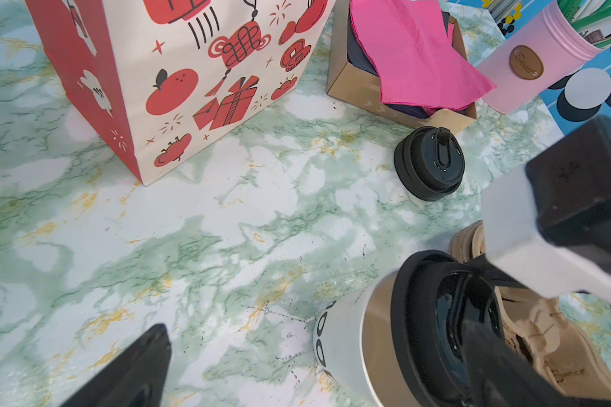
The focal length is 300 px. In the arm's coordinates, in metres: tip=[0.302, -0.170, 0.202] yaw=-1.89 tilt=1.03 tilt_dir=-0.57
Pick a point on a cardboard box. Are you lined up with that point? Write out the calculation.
Cardboard box: pixel (352, 83)
Where the gripper would land if it went straight down: (224, 344)
Offset right in the image ≈ 0.115 m
Offset up in the image ≈ 0.268 m
Image right, in the arm's axes = (cos(yaw), sin(yaw)) = (cos(-1.89), sin(-1.89)) = (-0.314, -0.949)
Image up, in the arm's axes = (-sin(yaw), cos(yaw)) = (0.949, -0.314)
Move = offset right * image right + offset up * image up = 0.115 * (-0.314, -0.949) + 0.268 * (0.949, -0.314) = (0.218, -0.193) m
New position = tip + move = (0.302, -0.170) + (0.218, -0.193) = (0.520, -0.363) m
Distance to move = sqrt(0.218^2 + (-0.193)^2) = 0.291 m
Lined up (within 0.02 m)? 0.291 >= 0.02, so no
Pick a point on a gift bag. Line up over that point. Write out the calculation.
Gift bag: pixel (178, 9)
Where the gripper would land if it went straight down: (224, 344)
Offset right in the image ≈ -0.066 m
Offset up in the image ≈ 0.138 m
Image right, in the arm's axes = (cos(yaw), sin(yaw)) = (cos(-1.89), sin(-1.89)) = (-0.314, -0.949)
Image up, in the arm's axes = (-sin(yaw), cos(yaw)) = (0.949, -0.314)
Move = offset right * image right + offset up * image up = -0.066 * (-0.314, -0.949) + 0.138 * (0.949, -0.314) = (0.152, 0.019) m
New position = tip + move = (0.302, -0.170) + (0.152, 0.019) = (0.454, -0.151) m
Distance to move = sqrt(0.152^2 + 0.019^2) = 0.153 m
Lined up before moving (within 0.02 m)? 0.153 >= 0.02, so no
